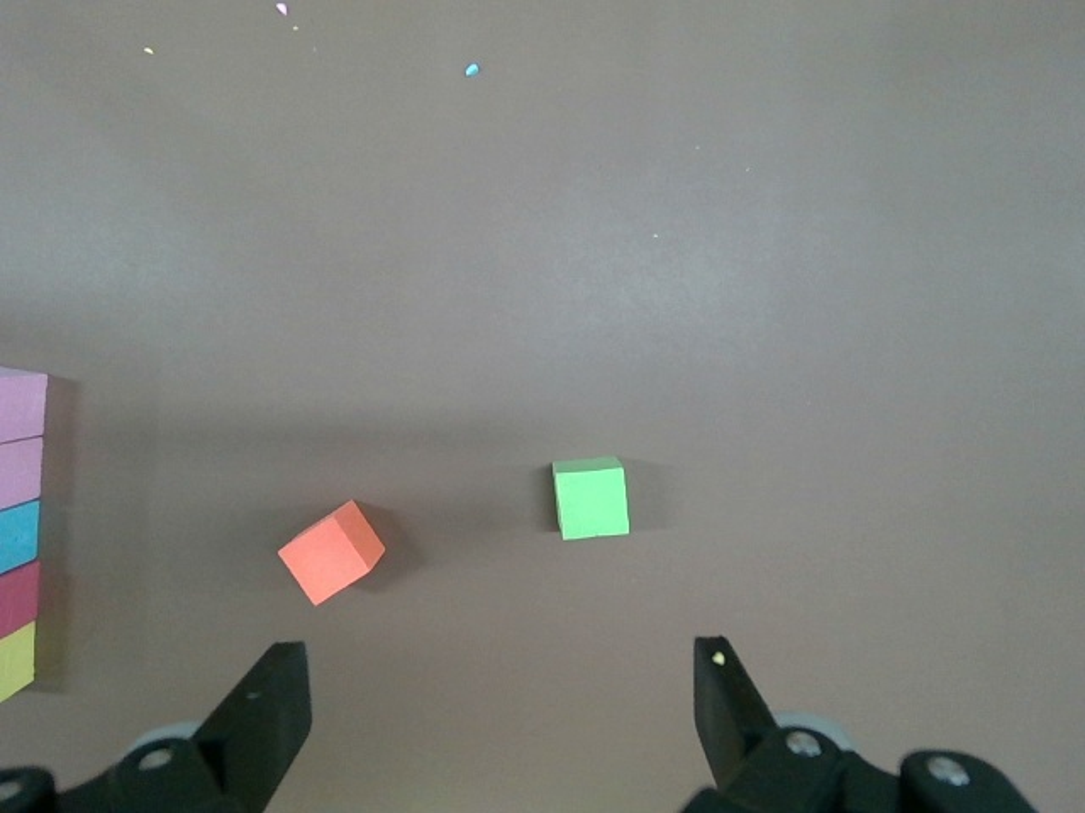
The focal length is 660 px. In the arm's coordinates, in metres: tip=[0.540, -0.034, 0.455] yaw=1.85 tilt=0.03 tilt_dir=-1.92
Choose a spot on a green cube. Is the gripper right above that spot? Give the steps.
Green cube: at (592, 498)
Where the gripper would land: (540, 423)
Error right in the picture ~ 0.045 m
Error up in the picture ~ -0.059 m
Picture right, in the arm's axes = (cos(yaw), sin(yaw)) = (cos(1.85), sin(1.85)) = (-0.276, 0.961)
Picture up, in the arm's axes = (-sin(yaw), cos(yaw)) = (-0.961, -0.276)
Move = error right * picture right + error up * picture up = 0.045 * (-0.276, 0.961) + (-0.059) * (-0.961, -0.276) = (0.044, 0.060) m
Target = tip + move = (0.540, -0.034) + (0.044, 0.060) = (0.584, 0.026) m
Distance to move = sqrt(0.044**2 + 0.060**2) = 0.074 m
Lined up (within 0.02 m)? 0.074 >= 0.02, so no
